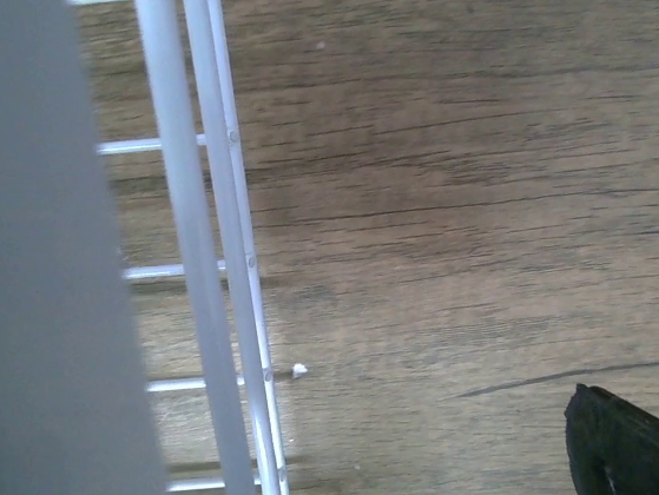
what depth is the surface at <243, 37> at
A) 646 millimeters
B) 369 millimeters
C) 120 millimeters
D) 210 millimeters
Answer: C)
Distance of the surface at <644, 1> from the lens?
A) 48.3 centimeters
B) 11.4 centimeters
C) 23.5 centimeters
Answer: B)
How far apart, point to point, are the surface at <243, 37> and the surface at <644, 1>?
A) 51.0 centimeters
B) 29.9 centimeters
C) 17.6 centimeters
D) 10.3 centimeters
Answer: D)
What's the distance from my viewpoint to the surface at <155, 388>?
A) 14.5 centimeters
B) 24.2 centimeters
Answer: A)
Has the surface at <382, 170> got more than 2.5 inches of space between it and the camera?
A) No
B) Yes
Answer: B)
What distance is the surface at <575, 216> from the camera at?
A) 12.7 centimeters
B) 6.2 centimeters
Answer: A)
